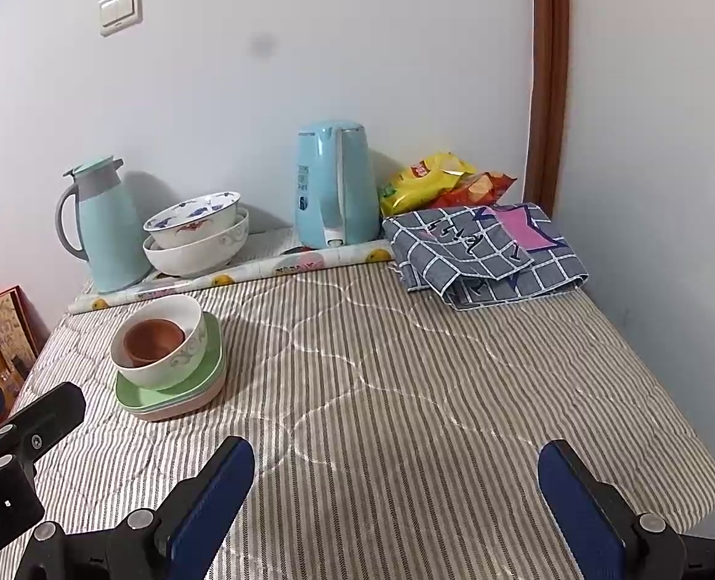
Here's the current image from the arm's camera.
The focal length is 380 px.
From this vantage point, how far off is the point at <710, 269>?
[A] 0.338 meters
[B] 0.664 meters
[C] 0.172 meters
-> A
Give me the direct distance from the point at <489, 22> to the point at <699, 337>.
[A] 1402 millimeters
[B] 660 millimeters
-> B
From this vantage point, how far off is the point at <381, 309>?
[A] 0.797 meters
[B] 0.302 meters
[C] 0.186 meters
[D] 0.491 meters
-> D
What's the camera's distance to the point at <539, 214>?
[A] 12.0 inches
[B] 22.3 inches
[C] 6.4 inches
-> B
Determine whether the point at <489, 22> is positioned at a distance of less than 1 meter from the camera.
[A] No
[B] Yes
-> B
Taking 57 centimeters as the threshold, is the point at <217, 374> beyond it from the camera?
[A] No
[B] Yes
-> A
